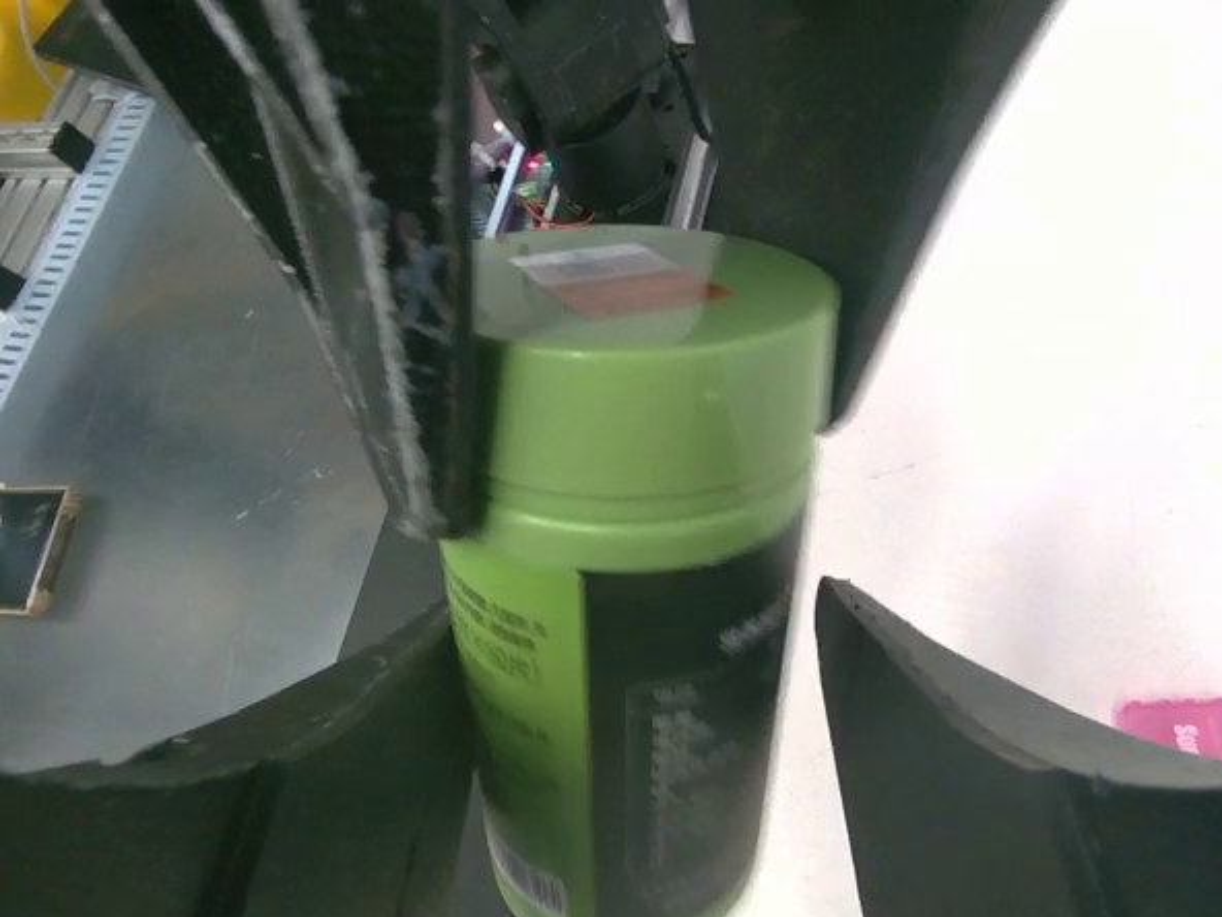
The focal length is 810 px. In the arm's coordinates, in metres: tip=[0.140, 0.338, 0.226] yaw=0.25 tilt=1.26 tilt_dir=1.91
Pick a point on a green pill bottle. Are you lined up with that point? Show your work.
Green pill bottle: pixel (657, 360)
Where the gripper would land, going straight down: (655, 601)
Gap right in the picture ~ 0.022 m
Gap up in the picture ~ 0.002 m
Picture right, in the arm's axes = (cos(yaw), sin(yaw)) = (cos(0.25), sin(0.25)) = (0.969, 0.247)
Picture up, in the arm's axes = (-sin(yaw), cos(yaw)) = (-0.247, 0.969)
Move = gap right * picture right + gap up * picture up = 0.022 * (0.969, 0.247) + 0.002 * (-0.247, 0.969) = (0.021, 0.007) m
Target = tip + move = (0.140, 0.338) + (0.021, 0.007) = (0.161, 0.345) m
Length of the move = sqrt(0.021**2 + 0.007**2) = 0.022 m
Lined up (within 0.02 m)? 0.022 >= 0.02, so no
